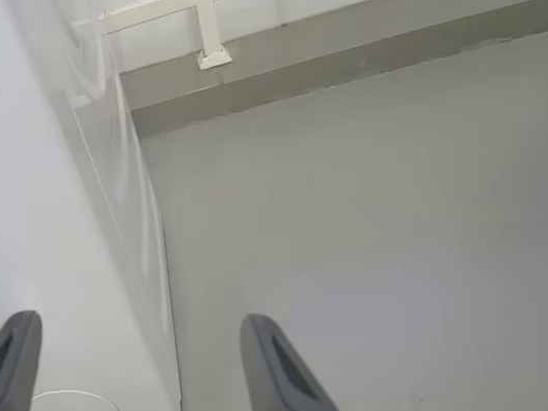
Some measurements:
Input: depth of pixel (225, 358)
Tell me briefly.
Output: Pixel (225, 358) sits 23.1 inches from the camera.
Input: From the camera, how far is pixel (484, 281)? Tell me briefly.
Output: The z-distance from the camera to pixel (484, 281) is 25.4 inches.
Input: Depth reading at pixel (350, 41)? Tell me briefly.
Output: The depth of pixel (350, 41) is 43.1 inches.
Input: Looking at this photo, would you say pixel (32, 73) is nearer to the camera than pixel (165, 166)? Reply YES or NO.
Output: YES
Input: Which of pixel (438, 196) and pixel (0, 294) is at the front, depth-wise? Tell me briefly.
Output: Of pixel (0, 294) and pixel (438, 196), the one nearer the lens is pixel (0, 294).
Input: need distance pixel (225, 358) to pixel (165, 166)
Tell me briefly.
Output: As the crow flies, pixel (225, 358) to pixel (165, 166) is 18.5 inches.
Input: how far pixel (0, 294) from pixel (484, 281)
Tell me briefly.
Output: The distance of pixel (0, 294) from pixel (484, 281) is about 20.6 inches.
